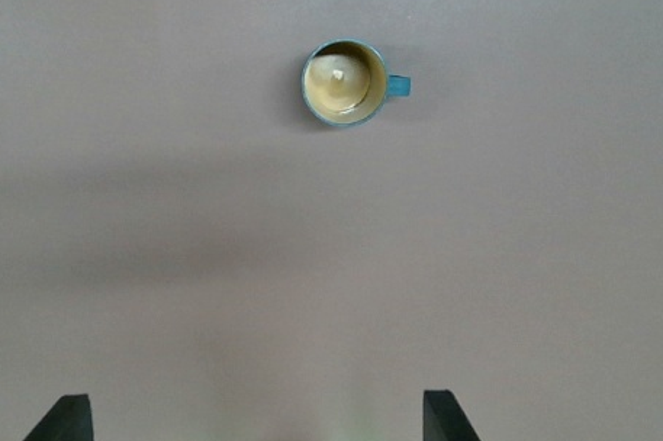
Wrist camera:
Is the cup more than 50mm in width?

yes

Measured from the camera's view, what's the offset of the handle near column 399, row 86 from the cup near column 347, row 83 in left/right, up/down and forward/back? (in mm) A rough figure will do.

53 to the right / 7 down / 21 back

